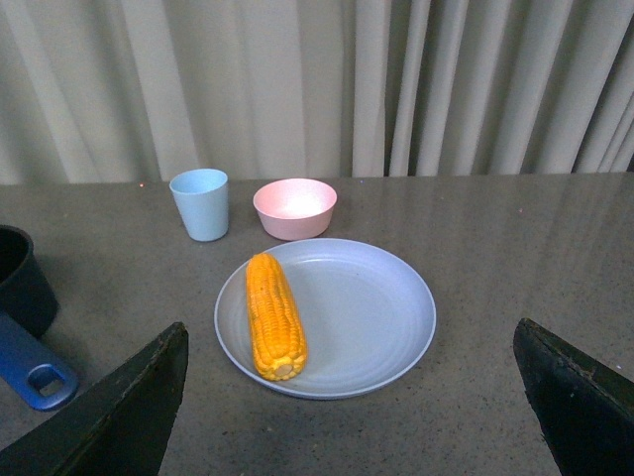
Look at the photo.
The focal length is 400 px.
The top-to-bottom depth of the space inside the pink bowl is 4.0 centimetres.
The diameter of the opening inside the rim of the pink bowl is 10.9 centimetres.
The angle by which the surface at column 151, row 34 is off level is 88 degrees.
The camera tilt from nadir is 57 degrees.
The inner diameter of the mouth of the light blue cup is 7.0 centimetres.
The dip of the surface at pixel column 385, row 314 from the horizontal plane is 4 degrees.
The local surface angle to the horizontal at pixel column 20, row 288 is 85 degrees.
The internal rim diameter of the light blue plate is 20.0 centimetres.
